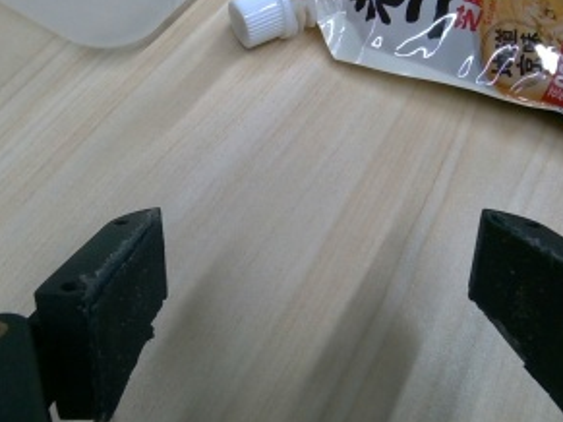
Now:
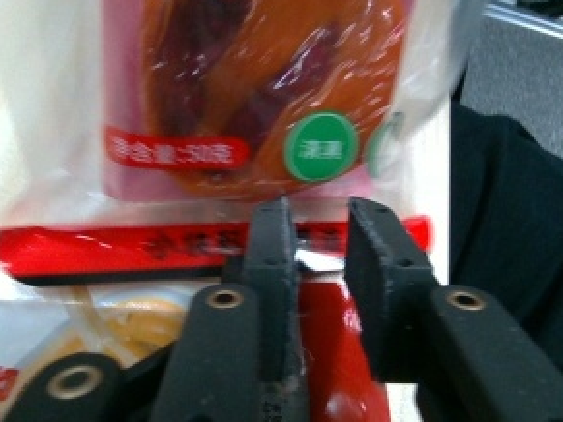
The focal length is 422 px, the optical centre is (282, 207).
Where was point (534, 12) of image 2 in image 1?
out of view
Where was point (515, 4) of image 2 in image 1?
out of view
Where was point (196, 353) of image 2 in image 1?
on the gripper
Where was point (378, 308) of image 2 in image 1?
on the gripper
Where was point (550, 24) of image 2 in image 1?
out of view
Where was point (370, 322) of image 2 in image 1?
on the gripper
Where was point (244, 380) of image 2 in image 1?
on the gripper
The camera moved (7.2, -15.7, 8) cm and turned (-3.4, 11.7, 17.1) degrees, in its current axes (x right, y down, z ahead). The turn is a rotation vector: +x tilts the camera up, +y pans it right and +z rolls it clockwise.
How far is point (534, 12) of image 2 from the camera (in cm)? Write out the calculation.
In image 1: out of view, so can't triangulate
Depth ~ 117.5 cm
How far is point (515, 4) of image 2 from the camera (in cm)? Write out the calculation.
In image 1: out of view, so can't triangulate
Depth ~ 118.1 cm
